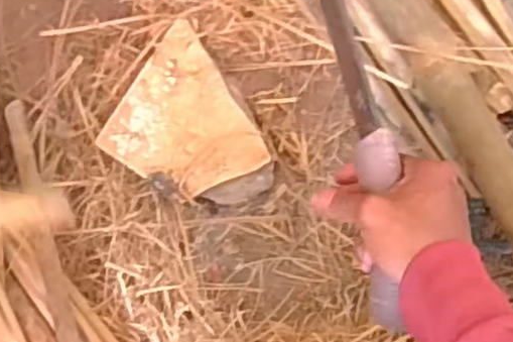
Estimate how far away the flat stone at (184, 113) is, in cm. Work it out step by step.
Endpoints: (128, 87), (272, 184)
Actual size ≈ 17.4 cm
Size in the image = √((272 - 128)² + (184 - 87)²) = 174 px
Focal length ≈ 680 px
Depth = focal length · actual size / size in the image = 680 · 17.4 / 174 = 68.0 cm
